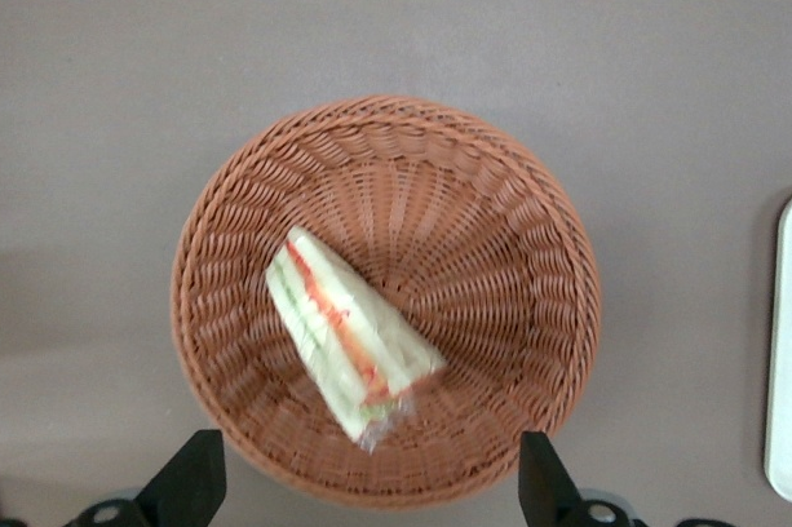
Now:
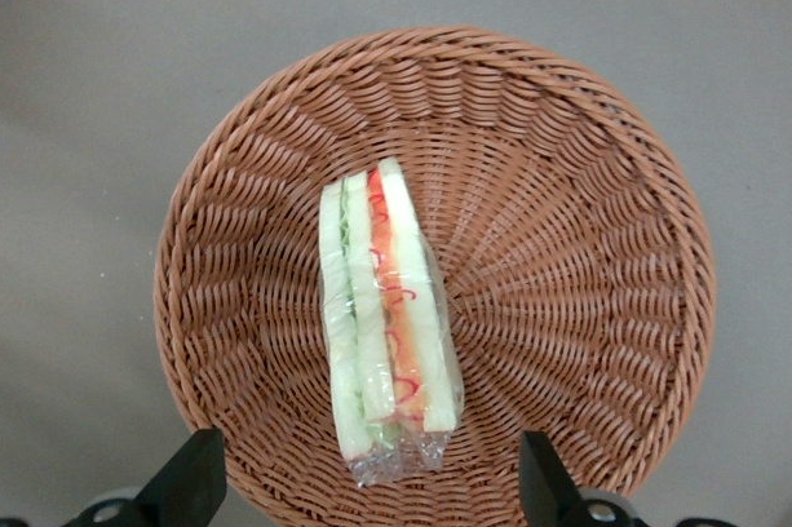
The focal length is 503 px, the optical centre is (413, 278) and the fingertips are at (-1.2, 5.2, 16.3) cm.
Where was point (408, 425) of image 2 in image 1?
[381, 398]
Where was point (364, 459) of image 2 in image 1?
[366, 434]
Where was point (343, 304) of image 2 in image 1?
[309, 343]
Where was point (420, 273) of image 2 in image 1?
[345, 295]
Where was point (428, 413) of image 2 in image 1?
[390, 384]
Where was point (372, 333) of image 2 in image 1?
[333, 351]
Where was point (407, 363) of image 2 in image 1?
[361, 358]
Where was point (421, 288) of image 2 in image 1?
[350, 305]
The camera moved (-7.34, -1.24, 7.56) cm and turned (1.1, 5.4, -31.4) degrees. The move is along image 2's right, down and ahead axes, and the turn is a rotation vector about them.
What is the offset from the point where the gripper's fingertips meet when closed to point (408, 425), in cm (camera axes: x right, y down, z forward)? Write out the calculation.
In image 1: (381, 398)
Lens distortion: small
Without the rotation = (381, 398) rotated by (-1.1, -5.4, 31.4) degrees = (273, 362)
Parallax in x = 273 - 408 = -135 px
Pixels from centre = 273 - 413 = -140 px
Depth = (focal length × move right - pixels from centre × move ahead) / parallax = (503 × (-7.34) - (-140) × 7.56) / (-135) = (-3692.02 - (-1058.4)) / (-135) = -2633.62 / (-135) = 19.5 cm
Right of the camera = (x - centre x) × depth / focal length = (408 - 413) × 19.5 / 503 = -0.2 cm
Down from the camera = (y - centre y) × depth / focal length = (425 - 278) × 19.5 / 503 = 5.7 cm
From the fingertips = (right, down, depth) - fingertips = (-0.2, 5.7, 19.5) - (-1.2, 5.2, 16.3) = (1.0, 0.5, 3.2) cm
Would the fingertips close on that exact spot? no
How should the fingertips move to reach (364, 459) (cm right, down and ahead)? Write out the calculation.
In image 1: (366, 434)
Lens distortion: small
Without the rotation = (366, 434) rotated by (-1.1, -5.4, 31.4) degrees = (240, 386)
Parallax in x = 240 - 364 = -124 px
Pixels from centre = 240 - 413 = -173 px
Depth = (focal length × move right - pixels from centre × move ahead) / parallax = (503 × (-7.34) - (-173) × 7.56) / (-124) = (-3692.02 - (-1307.88)) / (-124) = -2384.14 / (-124) = 19.2 cm
Right of the camera = (x - centre x) × depth / focal length = (364 - 413) × 19.2 / 503 = -1.9 cm
Down from the camera = (y - centre y) × depth / focal length = (459 - 278) × 19.2 / 503 = 6.9 cm
From the fingertips = (right, down, depth) - fingertips = (-1.9, 6.9, 19.2) - (-1.2, 5.2, 16.3) = (-0.7, 1.7, 2.9) cm
Would the fingertips close on that exact spot? no
